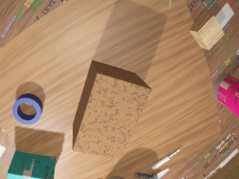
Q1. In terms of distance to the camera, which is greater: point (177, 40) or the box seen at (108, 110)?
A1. Point (177, 40)

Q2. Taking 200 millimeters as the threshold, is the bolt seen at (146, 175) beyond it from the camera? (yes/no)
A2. Yes

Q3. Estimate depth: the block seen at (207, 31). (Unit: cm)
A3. 28.7 centimeters

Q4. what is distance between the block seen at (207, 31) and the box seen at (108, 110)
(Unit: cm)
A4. 20.5 centimeters

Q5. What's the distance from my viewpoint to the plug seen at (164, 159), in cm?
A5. 38.6 centimeters

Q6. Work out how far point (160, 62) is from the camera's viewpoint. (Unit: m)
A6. 0.316 meters

